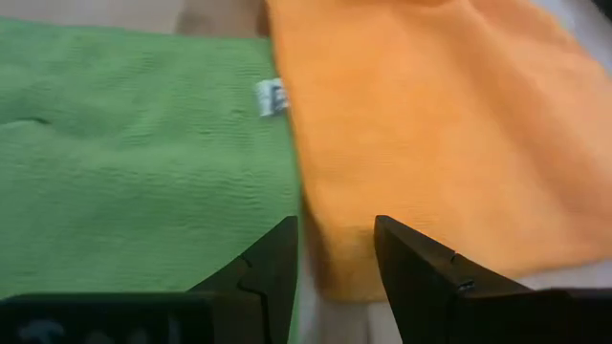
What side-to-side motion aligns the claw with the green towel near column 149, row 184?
left 0.070 meters
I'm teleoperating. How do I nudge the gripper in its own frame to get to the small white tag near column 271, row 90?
left 0.028 meters, then up 0.040 meters, then forward 0.063 meters
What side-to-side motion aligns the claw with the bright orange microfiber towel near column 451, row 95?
right 0.075 meters
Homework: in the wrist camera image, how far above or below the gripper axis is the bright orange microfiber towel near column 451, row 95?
up 0.035 meters
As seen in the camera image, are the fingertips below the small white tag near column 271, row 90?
yes
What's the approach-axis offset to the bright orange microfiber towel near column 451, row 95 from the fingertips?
0.092 meters
